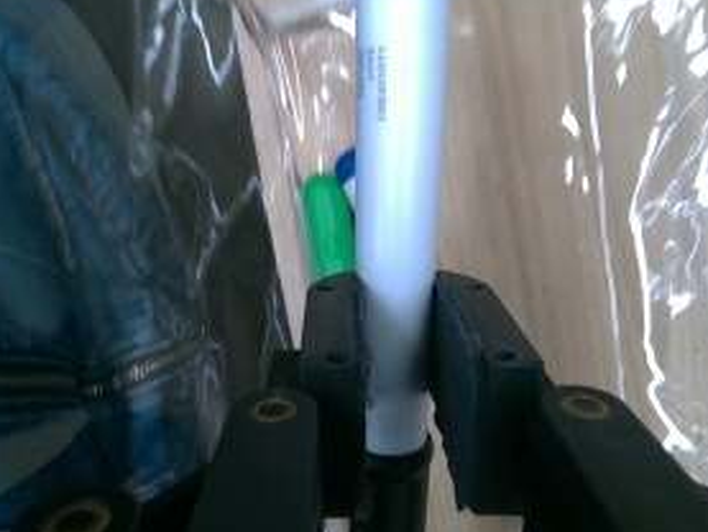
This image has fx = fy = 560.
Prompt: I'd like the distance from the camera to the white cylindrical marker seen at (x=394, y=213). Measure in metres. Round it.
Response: 0.09 metres

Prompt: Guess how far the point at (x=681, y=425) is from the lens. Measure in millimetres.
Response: 182 millimetres

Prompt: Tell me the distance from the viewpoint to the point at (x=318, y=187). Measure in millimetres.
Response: 186 millimetres

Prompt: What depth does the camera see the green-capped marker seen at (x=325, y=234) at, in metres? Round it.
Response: 0.18 metres

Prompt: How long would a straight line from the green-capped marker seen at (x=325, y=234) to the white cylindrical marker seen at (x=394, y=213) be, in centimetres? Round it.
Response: 9 centimetres

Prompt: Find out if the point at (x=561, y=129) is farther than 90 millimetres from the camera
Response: Yes

